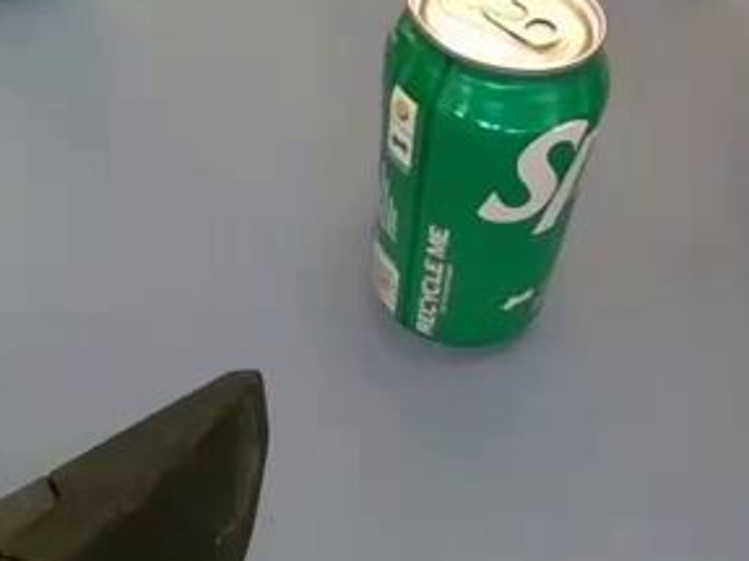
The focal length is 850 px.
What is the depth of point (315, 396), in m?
0.286
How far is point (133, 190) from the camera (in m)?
0.333
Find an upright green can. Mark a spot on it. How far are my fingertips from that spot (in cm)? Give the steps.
Where the fingertips would meet: at (573, 422), depth ~ 10.9 cm
Upright green can: at (490, 146), depth ~ 22.7 cm
Ahead = object depth - fingertip depth = 22.7 - 10.9 = 11.8 cm
Right of the fingertips ~ -1.1 cm
Down from the fingertips ~ -5.4 cm
Straight-line distance = sqrt(ahead**2 + right**2 + down**2) = sqrt(11.8**2 + (-1.1)**2 + (-5.4)**2) = 13.0 cm
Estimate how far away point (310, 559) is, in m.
0.251
